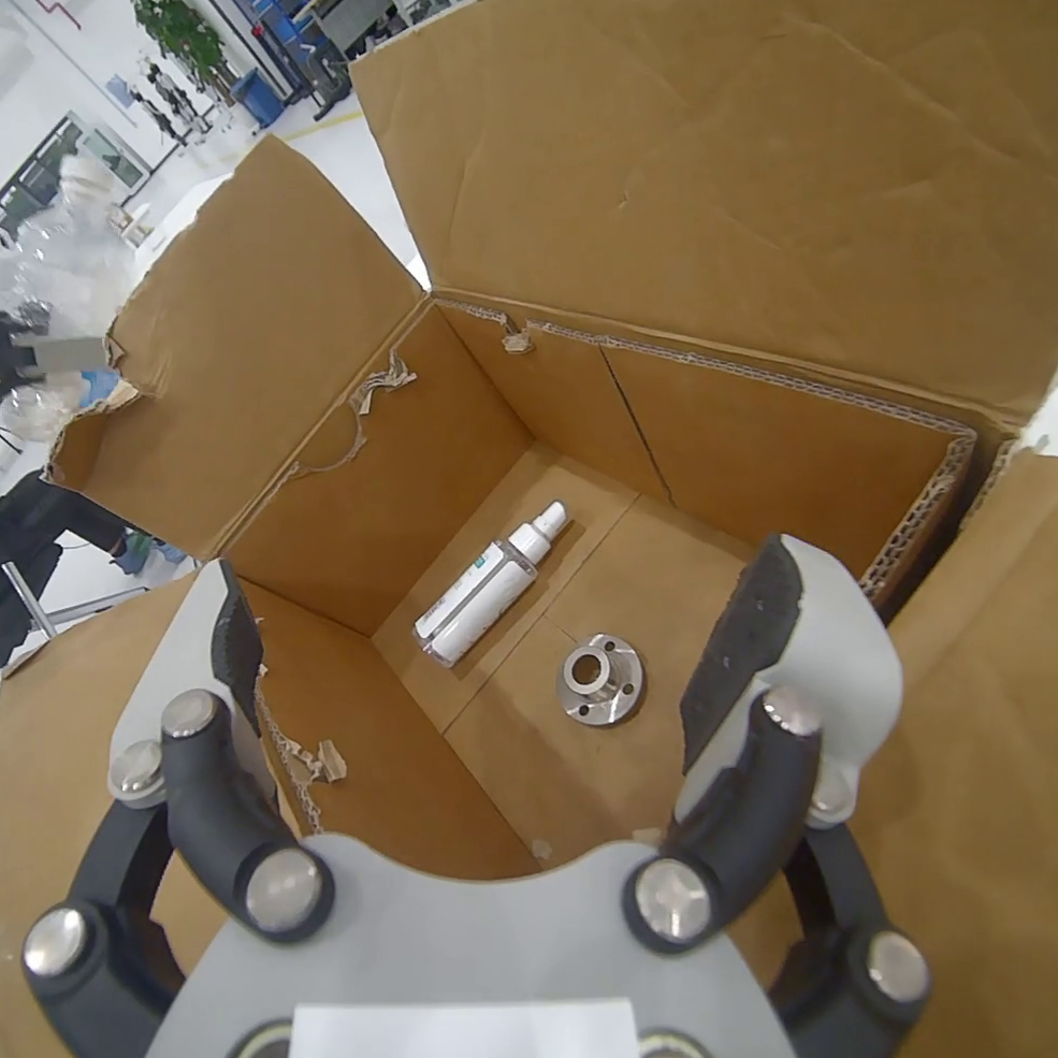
max dimension of the spray bottle: 14 cm
the flange distance from lens: 29 cm
the spray bottle - width: 4 cm
the flange grasp width: 5 cm
